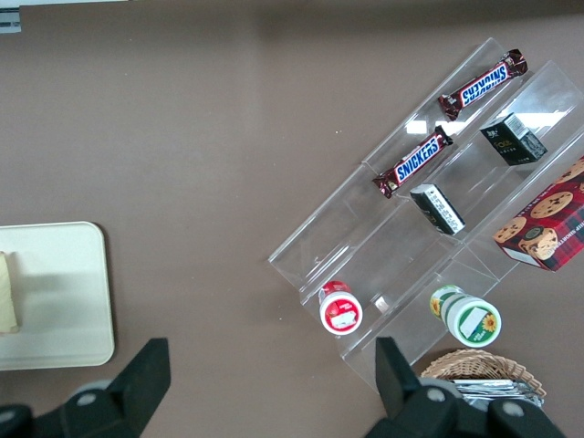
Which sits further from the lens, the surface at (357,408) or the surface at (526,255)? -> surface at (357,408)
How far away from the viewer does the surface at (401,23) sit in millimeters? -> 604
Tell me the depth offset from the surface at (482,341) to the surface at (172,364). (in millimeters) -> 255
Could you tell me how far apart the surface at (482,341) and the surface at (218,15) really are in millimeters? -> 601
